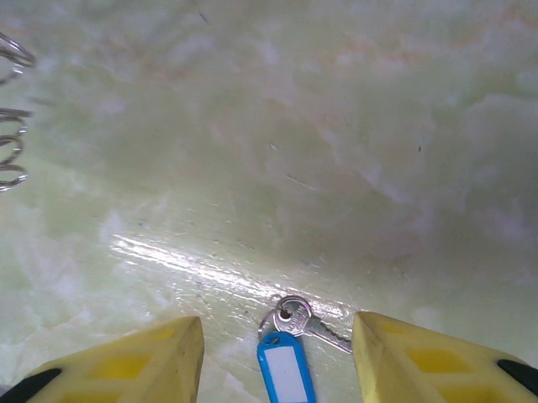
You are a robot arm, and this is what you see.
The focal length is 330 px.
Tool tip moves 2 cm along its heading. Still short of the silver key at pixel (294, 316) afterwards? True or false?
True.

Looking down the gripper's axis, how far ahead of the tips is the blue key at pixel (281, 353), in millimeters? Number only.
40

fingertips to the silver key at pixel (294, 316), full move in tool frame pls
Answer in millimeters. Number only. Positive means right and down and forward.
[9, 41, 48]

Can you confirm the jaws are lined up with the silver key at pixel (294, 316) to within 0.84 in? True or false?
False.

